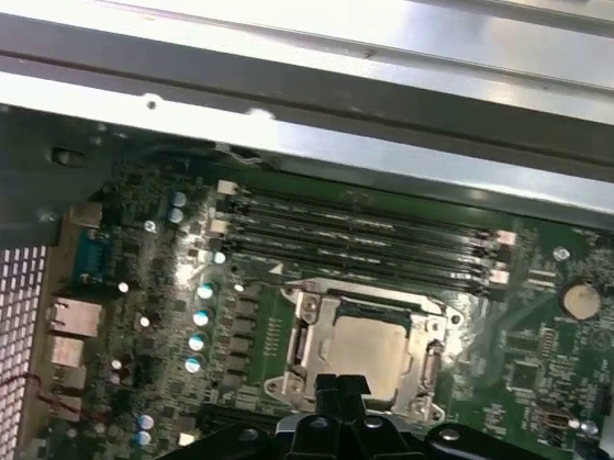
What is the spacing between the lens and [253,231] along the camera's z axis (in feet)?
0.793

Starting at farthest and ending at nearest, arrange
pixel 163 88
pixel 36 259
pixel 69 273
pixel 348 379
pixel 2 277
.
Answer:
pixel 69 273, pixel 36 259, pixel 2 277, pixel 348 379, pixel 163 88

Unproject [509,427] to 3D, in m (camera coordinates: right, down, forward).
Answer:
(0.116, 0.114, 0.248)

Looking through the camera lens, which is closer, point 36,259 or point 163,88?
point 163,88

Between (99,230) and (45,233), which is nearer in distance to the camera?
(45,233)

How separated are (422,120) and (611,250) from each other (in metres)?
0.216

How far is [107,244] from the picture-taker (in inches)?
9.60

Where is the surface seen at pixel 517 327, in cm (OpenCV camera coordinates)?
(12.0, 5.6, 24.6)

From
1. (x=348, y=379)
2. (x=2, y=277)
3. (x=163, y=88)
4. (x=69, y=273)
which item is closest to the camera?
(x=163, y=88)

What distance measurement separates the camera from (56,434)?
23.7 cm

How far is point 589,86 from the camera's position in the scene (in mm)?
266

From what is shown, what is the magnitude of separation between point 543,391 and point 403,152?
0.222m

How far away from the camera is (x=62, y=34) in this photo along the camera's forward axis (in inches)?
3.59

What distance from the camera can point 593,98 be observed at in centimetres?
26.6

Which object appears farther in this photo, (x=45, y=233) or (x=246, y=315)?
(x=246, y=315)

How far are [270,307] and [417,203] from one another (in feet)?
0.332

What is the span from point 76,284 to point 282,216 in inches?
4.62

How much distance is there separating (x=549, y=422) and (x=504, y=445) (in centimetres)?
16.7

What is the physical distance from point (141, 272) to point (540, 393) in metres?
0.239

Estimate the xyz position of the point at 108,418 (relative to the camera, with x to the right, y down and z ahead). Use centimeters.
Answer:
(-11.2, 10.6, 24.4)

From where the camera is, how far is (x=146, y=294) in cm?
24.6

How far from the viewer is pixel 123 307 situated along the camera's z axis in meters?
0.246

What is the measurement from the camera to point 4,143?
128mm
